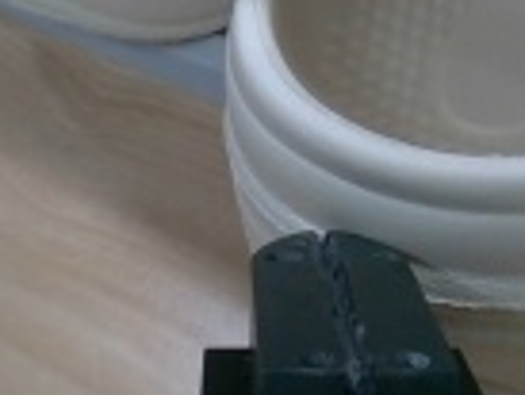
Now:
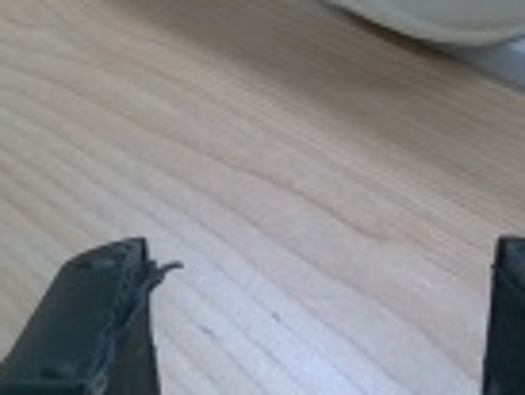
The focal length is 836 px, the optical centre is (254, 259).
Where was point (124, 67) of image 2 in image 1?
[54, 278]
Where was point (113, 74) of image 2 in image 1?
[38, 293]
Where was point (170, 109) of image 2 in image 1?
[134, 356]
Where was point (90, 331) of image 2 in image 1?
on the gripper
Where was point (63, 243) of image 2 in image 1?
out of view
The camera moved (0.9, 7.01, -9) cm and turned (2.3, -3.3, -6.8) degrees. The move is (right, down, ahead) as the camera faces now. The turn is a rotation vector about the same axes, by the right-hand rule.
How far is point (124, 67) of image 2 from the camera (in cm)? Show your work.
Same point in image 1: (54, 278)
Lens distortion: small
Without the rotation = (54, 278) rotated by (-2.3, 3.3, 6.8) degrees = (101, 290)
Disparity in y = 290 - 67 = 223 px
Pixels from centre = 290 - 259 = 31 px
Depth = (focal length * move down - pixels from centre * move ahead) / disparity = (836 * 7.01 - 31 * (-9)) / 223 = (5860.36 - (-279)) / 223 = 6139.36 / 223 = 27.5 cm
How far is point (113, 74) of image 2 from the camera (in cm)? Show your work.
Same point in image 1: (38, 293)
Lens distortion: small
Without the rotation = (38, 293) rotated by (-2.3, 3.3, 6.8) degrees = (84, 303)
Disparity in y = 303 - 74 = 229 px
Pixels from centre = 303 - 259 = 44 px
Depth = (focal length * move down - pixels from centre * move ahead) / disparity = (836 * 7.01 - 44 * (-9)) / 229 = (5860.36 - (-396)) / 229 = 6256.36 / 229 = 27.3 cm
